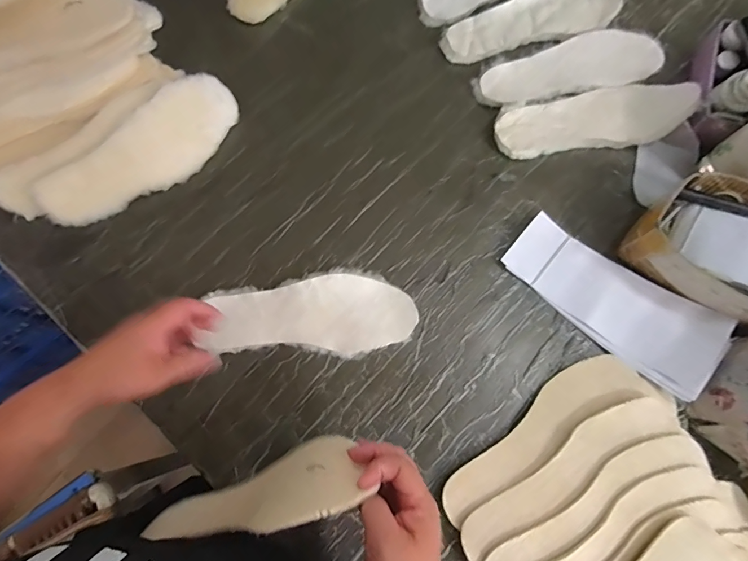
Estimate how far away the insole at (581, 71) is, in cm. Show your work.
Edges: (473, 82), (662, 47)
Actual span ~ 28.3 cm
Apparent span = sqrt((662 - 473)**2 + (82 - 47)**2) = 192 px
Focal length ~ 420 px
Distance from the camera = focal length * actual span / apparent span = 420 * 28.3 / 192 = 61.9 cm
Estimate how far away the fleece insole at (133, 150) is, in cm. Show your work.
Edges: (53, 221), (229, 89)
Actual span ~ 29.6 cm
Apparent span = sqrt((229 - 53)**2 + (221 - 89)**2) = 220 px
Distance from the camera = focal length * actual span / apparent span = 420 * 29.6 / 220 = 56.5 cm
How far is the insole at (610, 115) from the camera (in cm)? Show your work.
Edges: (493, 133), (698, 105)
Actual span ~ 29.2 cm
Apparent span = sqrt((698 - 493)**2 + (133 - 105)**2) = 207 px
Distance from the camera = focal length * actual span / apparent span = 420 * 29.2 / 207 = 59.2 cm
